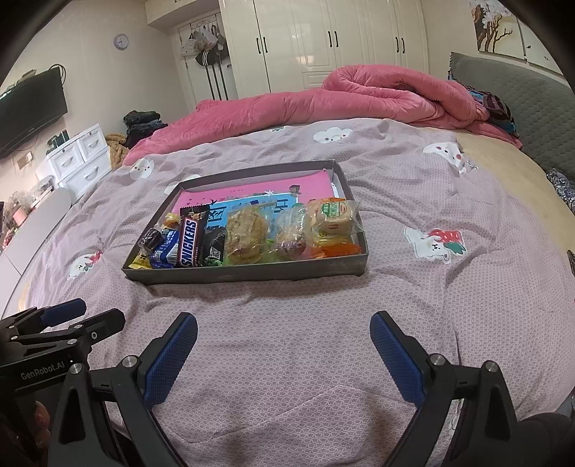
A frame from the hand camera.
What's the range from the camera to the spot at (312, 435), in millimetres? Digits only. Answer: 120
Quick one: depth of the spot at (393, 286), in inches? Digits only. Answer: 7.7
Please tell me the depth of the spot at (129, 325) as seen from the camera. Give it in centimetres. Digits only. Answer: 20.7
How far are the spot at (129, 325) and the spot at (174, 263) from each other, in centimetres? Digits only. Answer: 9.8
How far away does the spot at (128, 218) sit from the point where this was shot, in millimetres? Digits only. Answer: 357
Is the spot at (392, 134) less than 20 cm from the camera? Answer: no
